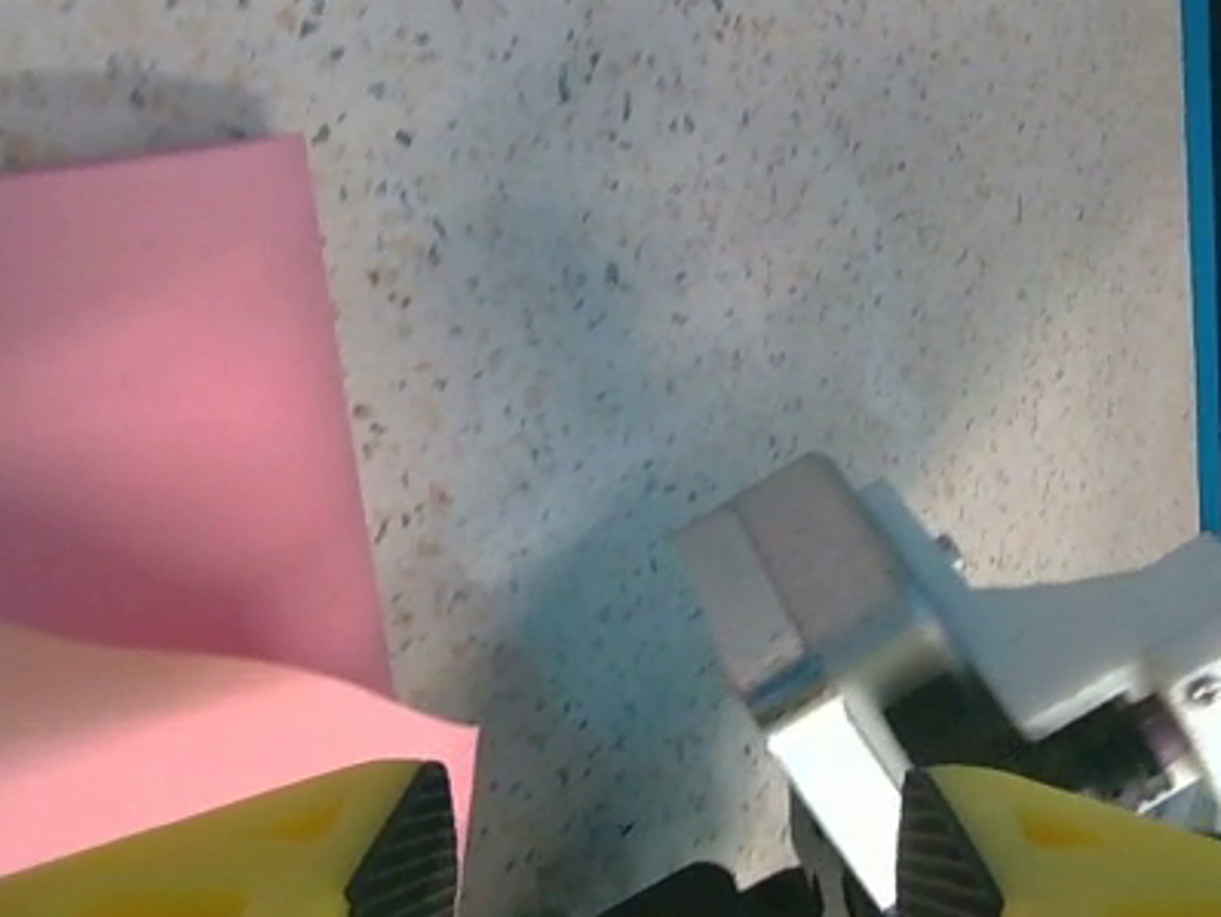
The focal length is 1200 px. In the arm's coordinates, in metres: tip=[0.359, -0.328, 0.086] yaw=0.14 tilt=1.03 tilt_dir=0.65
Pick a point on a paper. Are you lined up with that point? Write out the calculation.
Paper: pixel (23, 522)
Spot straight below the gripper: (143, 665)
Error right in the picture ≈ -0.014 m
Error up in the picture ≈ 0.018 m
Picture right, in the arm's axes = (cos(yaw), sin(yaw)) = (cos(0.14), sin(0.14)) = (0.990, 0.140)
Picture up, in the arm's axes = (-sin(yaw), cos(yaw)) = (-0.140, 0.990)
Move = error right * picture right + error up * picture up = -0.014 * (0.990, 0.140) + 0.018 * (-0.140, 0.990) = (-0.016, 0.016) m
New position = tip + move = (0.359, -0.328) + (-0.016, 0.016) = (0.343, -0.312) m
Distance to move = sqrt((-0.016)^2 + 0.016^2) = 0.023 m
Lined up (within 0.02 m)? 0.023 >= 0.02, so no
